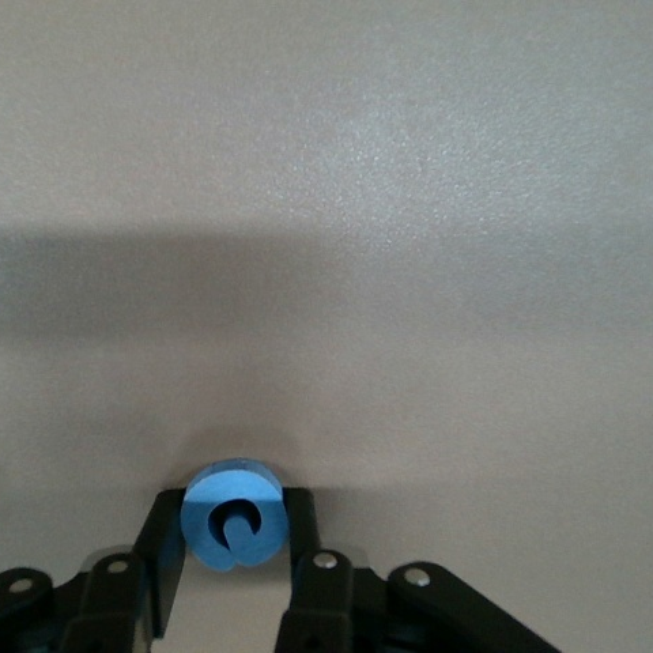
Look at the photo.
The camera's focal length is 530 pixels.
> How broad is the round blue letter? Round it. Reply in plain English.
Around 3 cm, I'd say.
